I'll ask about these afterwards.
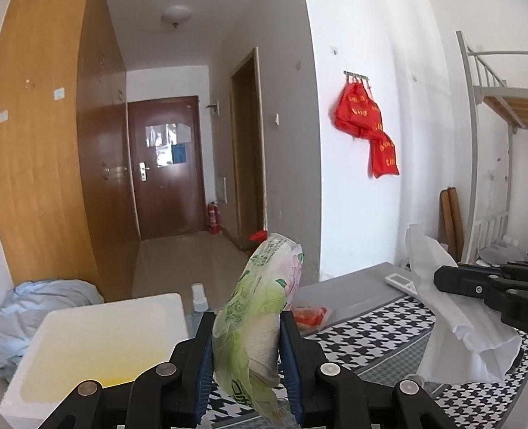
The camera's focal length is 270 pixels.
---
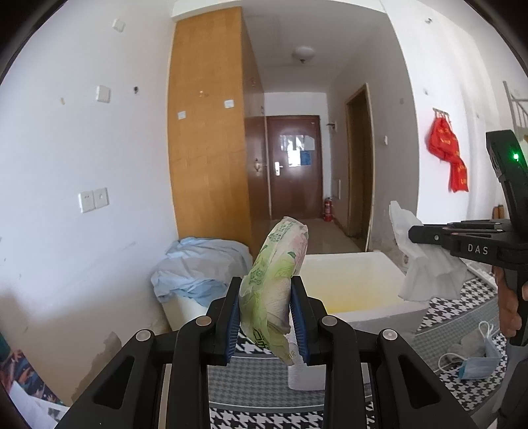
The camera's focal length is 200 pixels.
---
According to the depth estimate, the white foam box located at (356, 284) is 33 cm from the camera.
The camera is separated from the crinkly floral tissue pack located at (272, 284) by 10 cm.
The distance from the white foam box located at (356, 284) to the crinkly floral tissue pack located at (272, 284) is 29 cm.
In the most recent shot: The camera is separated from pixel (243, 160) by 129 cm.
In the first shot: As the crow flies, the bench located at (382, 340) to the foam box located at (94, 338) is 44 cm.
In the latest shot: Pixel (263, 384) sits 25 cm from the camera.
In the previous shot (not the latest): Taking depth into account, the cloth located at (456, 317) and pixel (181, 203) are 379 cm apart.
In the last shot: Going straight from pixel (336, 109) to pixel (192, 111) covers 255 cm.
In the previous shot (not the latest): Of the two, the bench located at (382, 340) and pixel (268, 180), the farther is pixel (268, 180).
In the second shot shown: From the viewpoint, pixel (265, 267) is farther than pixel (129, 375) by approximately 6 cm.
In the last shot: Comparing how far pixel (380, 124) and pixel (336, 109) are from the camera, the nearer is pixel (380, 124).
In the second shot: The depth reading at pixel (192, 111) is 119 cm.
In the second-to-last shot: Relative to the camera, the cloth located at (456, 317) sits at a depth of 12 cm.
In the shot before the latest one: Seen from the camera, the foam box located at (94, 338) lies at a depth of 23 cm.
